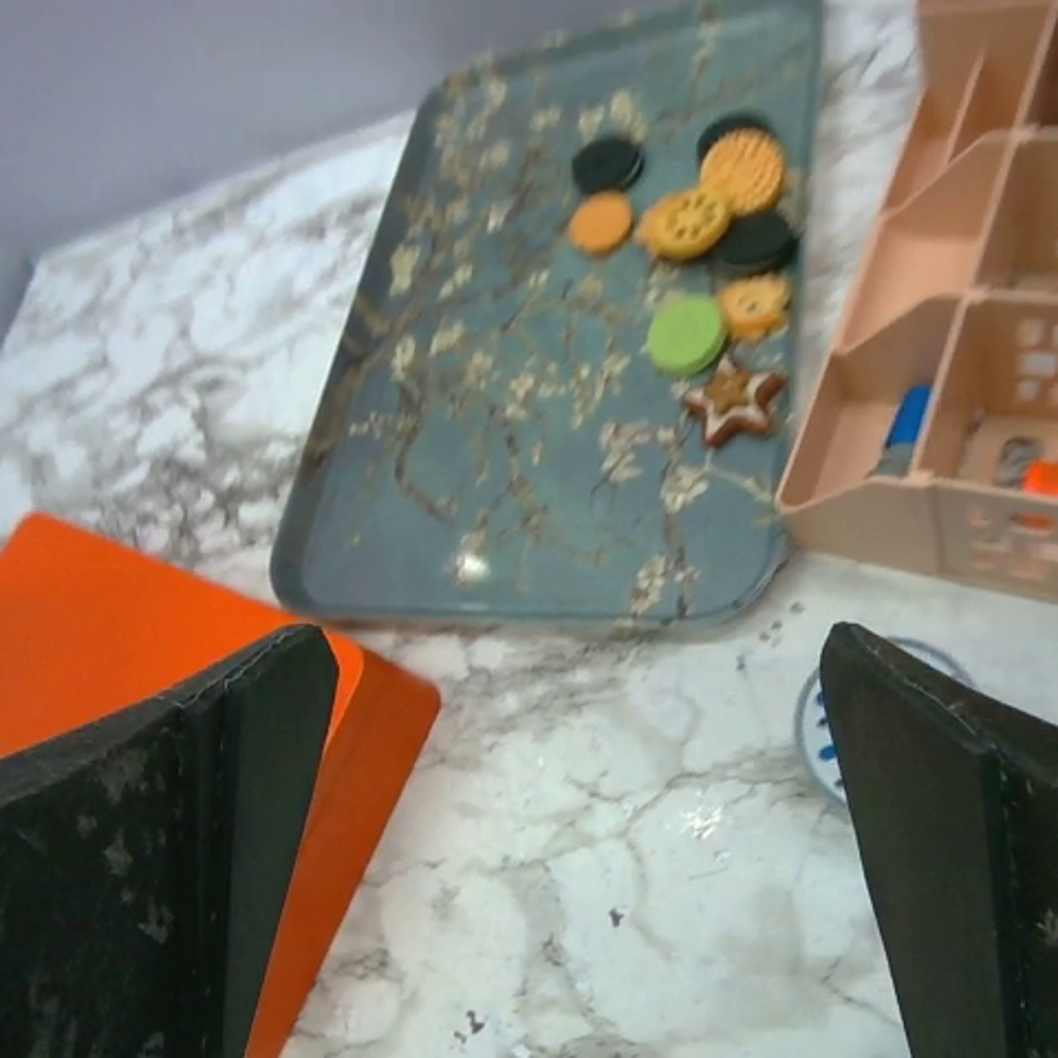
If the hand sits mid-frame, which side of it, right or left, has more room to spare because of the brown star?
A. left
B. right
A
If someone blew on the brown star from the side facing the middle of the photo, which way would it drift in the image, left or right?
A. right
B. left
A
